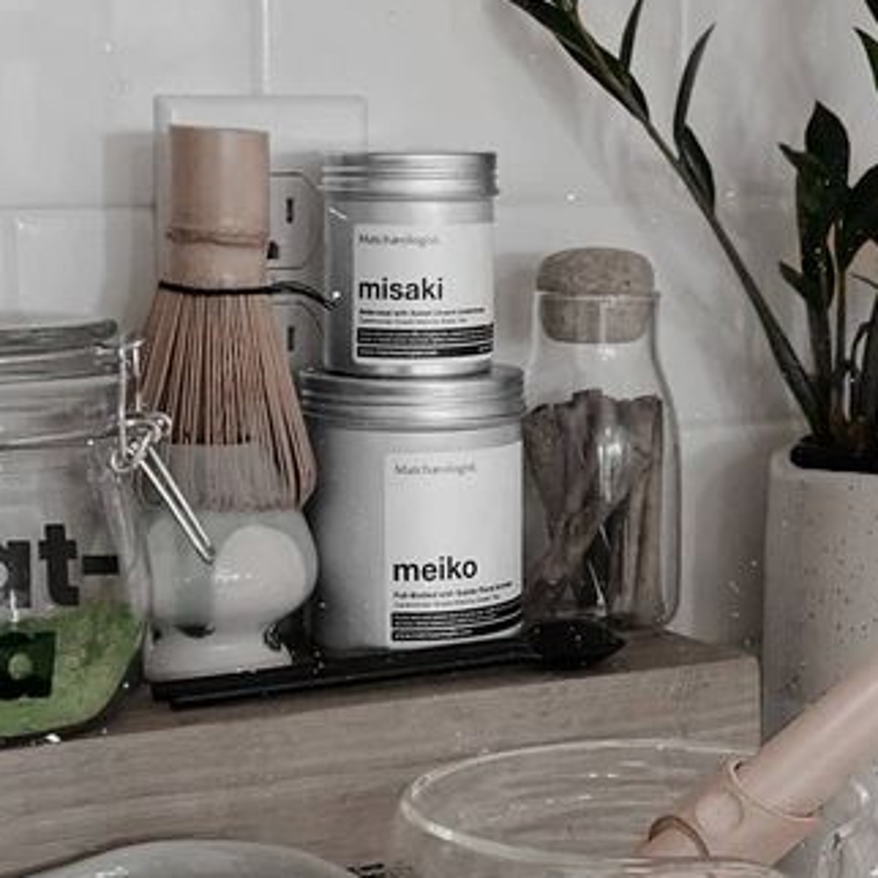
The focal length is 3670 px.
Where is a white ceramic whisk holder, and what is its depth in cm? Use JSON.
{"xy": [224, 593], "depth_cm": 111.8}
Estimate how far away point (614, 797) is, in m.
1.132
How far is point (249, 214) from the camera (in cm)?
112.1
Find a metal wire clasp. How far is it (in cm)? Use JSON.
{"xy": [145, 451], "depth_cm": 108.6}
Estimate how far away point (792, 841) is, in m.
1.061
